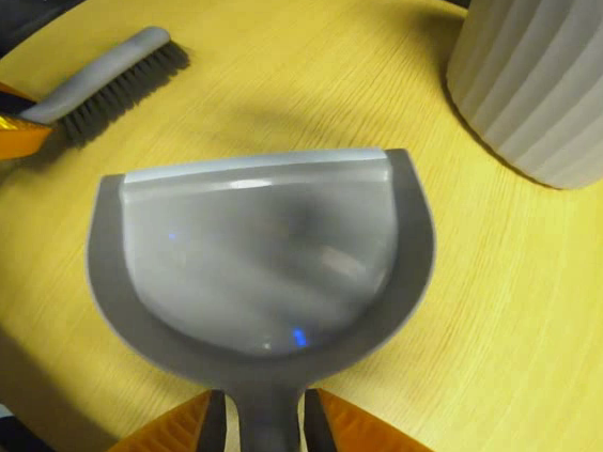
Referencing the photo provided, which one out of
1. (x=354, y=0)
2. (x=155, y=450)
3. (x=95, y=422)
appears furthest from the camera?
(x=354, y=0)

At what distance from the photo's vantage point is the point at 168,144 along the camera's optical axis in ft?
0.739

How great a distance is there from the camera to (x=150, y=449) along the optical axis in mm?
81

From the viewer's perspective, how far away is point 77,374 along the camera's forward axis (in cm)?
16.0

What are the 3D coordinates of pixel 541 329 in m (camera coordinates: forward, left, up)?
(0.187, -0.172, -0.076)

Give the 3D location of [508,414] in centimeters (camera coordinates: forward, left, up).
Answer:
(16.7, -14.6, -13.7)

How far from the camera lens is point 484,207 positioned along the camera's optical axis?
0.220m

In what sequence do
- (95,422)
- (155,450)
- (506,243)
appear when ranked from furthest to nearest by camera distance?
(506,243) → (95,422) → (155,450)

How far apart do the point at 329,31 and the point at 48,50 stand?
1.130ft

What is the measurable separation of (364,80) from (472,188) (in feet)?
0.420

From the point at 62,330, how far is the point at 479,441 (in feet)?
0.943

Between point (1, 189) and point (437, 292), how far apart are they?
34.5 centimetres

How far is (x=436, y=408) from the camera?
0.559 ft

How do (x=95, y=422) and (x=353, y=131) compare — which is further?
(x=353, y=131)

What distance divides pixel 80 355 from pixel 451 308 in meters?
0.233

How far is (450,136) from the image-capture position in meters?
0.242

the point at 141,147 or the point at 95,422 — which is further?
the point at 141,147

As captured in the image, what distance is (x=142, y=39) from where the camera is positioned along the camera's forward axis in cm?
21.4

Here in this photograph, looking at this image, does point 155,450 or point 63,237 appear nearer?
point 155,450

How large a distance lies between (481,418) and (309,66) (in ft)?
1.066

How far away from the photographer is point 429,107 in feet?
0.825

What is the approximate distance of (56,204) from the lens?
202 millimetres

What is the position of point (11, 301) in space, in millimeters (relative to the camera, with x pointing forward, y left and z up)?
(173, 205, -58)
